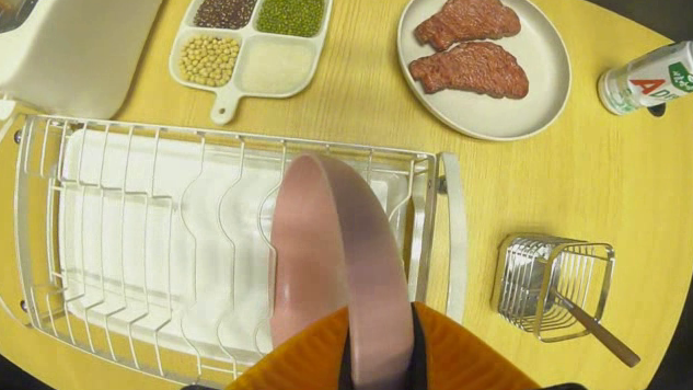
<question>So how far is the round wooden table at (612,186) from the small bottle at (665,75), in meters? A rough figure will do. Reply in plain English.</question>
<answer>0.18 metres or so.</answer>
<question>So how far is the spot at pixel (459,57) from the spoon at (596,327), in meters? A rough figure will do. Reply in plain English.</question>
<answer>0.33 metres or so.</answer>
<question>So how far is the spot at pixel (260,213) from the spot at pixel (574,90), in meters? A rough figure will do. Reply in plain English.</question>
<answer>0.40 metres or so.</answer>
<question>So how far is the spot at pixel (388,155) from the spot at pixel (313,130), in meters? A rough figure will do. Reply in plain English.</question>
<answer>0.08 metres or so.</answer>
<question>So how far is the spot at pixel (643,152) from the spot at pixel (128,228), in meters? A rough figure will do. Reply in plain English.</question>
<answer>0.63 metres or so.</answer>
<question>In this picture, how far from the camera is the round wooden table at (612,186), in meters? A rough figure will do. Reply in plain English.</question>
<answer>0.36 metres or so.</answer>
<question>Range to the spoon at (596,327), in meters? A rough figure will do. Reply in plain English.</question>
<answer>Roughly 0.23 metres.</answer>
